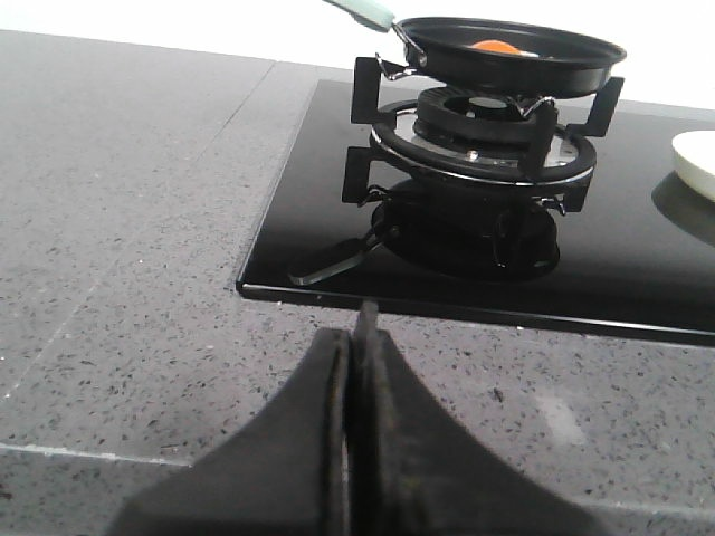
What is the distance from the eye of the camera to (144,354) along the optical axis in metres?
0.204

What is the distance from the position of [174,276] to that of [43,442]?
96 mm

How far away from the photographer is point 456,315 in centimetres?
24.5

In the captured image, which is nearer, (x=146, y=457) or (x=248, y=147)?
(x=146, y=457)

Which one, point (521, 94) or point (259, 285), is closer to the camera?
point (259, 285)

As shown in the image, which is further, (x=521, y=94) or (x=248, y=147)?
(x=248, y=147)

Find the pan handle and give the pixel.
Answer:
(363, 11)

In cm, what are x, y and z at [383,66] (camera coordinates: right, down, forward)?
(1.9, -13.0, 40.5)

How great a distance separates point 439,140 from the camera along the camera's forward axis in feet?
1.347

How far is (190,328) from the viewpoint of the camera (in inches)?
8.62

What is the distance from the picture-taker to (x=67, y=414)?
176 millimetres

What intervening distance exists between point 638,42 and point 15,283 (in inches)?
27.87

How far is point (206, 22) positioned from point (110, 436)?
615 millimetres

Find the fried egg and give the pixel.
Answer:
(493, 47)

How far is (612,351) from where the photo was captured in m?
0.235

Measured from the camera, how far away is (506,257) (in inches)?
11.42

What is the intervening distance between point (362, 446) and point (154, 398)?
123 mm

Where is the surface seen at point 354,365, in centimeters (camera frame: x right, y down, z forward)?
(-0.1, 2.4, 10.7)

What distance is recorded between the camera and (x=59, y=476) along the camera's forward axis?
0.521ft
